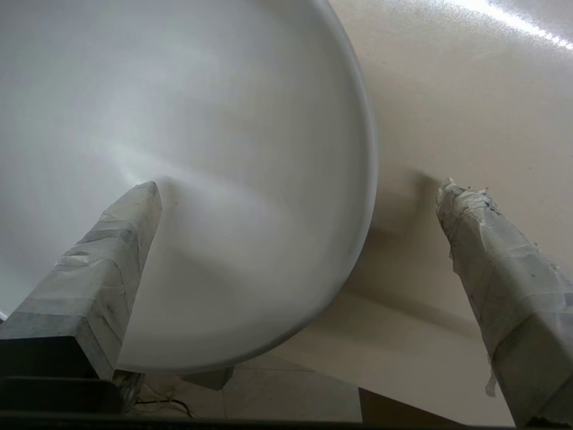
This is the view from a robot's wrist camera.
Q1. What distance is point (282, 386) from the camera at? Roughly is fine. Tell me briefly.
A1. Seen from the camera, point (282, 386) lies at a depth of 147cm.

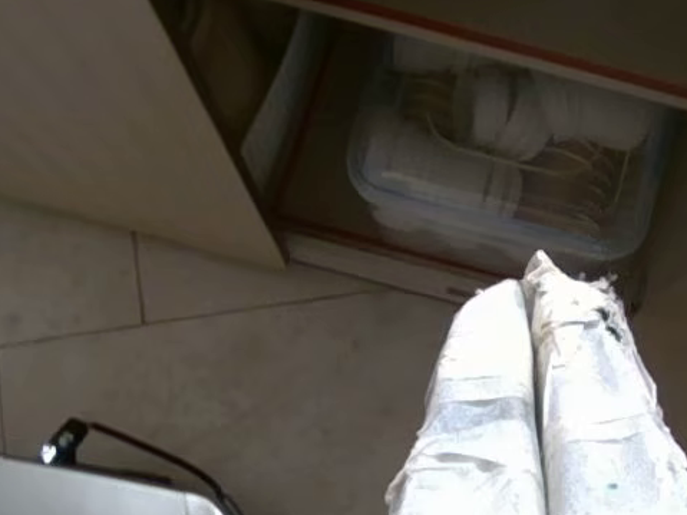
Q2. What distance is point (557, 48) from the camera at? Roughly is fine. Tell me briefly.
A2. Seen from the camera, point (557, 48) lies at a depth of 73cm.

